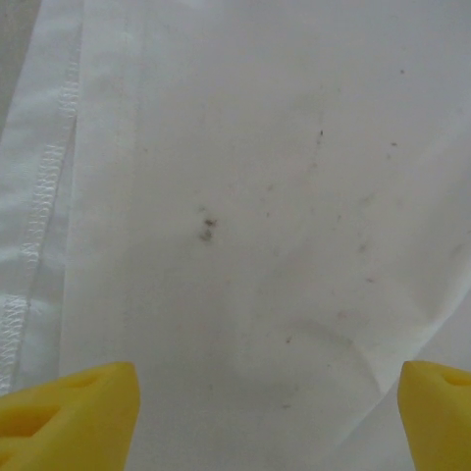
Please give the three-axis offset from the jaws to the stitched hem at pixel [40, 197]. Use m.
Left by 0.081 m / up by 0.025 m / forward by 0.062 m

